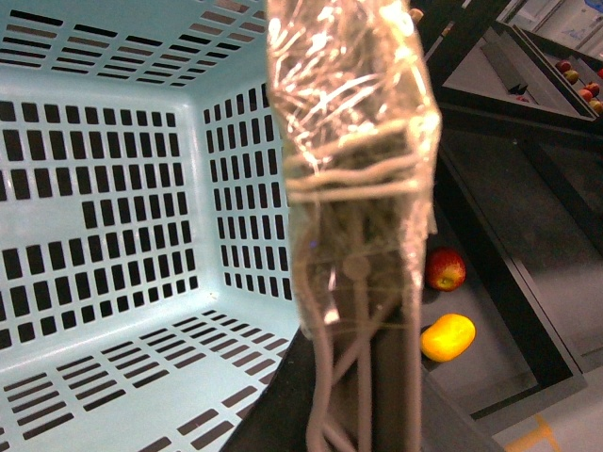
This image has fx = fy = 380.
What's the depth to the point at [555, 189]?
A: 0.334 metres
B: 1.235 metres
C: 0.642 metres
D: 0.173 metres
B
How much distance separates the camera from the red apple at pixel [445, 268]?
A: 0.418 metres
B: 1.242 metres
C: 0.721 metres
C
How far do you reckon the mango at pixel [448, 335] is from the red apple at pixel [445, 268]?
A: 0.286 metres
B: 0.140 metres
B
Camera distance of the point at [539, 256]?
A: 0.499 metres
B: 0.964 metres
B
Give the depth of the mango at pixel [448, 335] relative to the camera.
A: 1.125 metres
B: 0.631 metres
B
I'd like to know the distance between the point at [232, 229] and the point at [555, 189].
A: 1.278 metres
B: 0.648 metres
A
